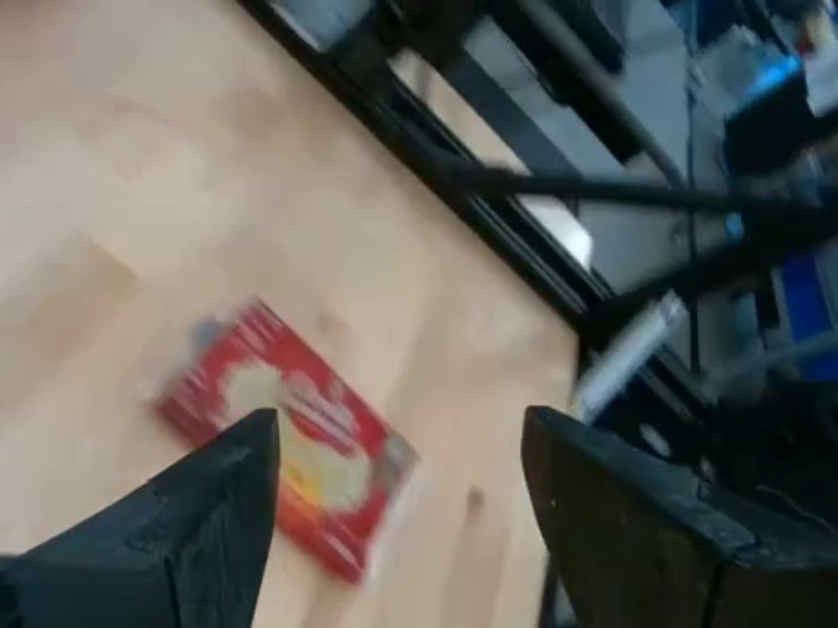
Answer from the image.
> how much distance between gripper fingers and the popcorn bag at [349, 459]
about 27.4 cm
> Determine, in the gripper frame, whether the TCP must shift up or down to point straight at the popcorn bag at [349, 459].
down
